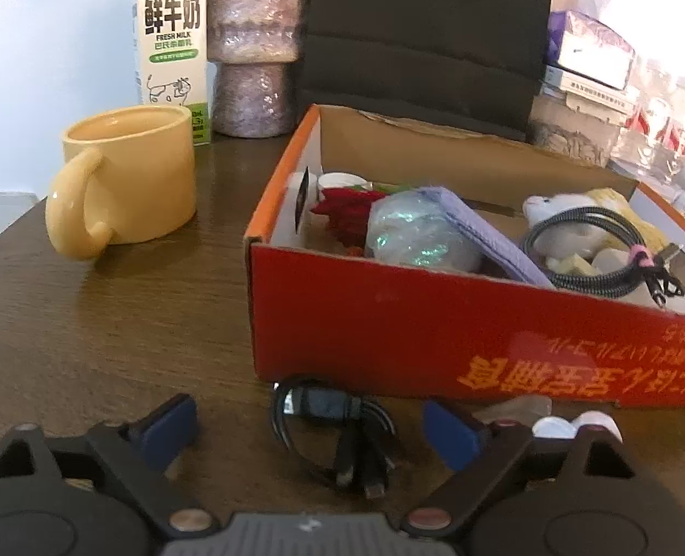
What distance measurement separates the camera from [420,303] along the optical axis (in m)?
0.139

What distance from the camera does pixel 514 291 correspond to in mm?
133

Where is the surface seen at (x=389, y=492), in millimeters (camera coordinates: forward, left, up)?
(138, -19, -80)

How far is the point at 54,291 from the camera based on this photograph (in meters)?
0.206

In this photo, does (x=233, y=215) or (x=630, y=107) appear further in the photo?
(x=630, y=107)

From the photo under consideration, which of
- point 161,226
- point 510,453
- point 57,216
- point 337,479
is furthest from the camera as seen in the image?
point 161,226

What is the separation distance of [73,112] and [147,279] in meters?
0.550

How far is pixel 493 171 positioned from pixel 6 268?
400 mm

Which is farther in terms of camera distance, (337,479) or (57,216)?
(57,216)

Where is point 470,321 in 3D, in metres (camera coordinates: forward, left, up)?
(0.142, -0.047, -0.015)

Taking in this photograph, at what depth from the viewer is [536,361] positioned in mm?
155

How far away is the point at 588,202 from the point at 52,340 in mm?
380

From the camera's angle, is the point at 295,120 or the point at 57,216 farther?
the point at 295,120

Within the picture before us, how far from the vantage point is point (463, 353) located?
0.153 metres

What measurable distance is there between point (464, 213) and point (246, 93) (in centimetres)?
35.2

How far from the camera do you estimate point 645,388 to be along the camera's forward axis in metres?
0.167

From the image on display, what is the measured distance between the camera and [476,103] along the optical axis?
40.5cm

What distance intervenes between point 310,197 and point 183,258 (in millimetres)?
98

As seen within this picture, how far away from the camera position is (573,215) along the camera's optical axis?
0.255 meters

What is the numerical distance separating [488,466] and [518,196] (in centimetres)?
32.7

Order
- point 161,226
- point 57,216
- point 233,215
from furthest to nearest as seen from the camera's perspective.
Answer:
point 233,215 → point 161,226 → point 57,216

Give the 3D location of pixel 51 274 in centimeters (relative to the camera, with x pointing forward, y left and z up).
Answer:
(21.7, 19.0, 0.5)

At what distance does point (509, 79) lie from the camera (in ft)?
1.251
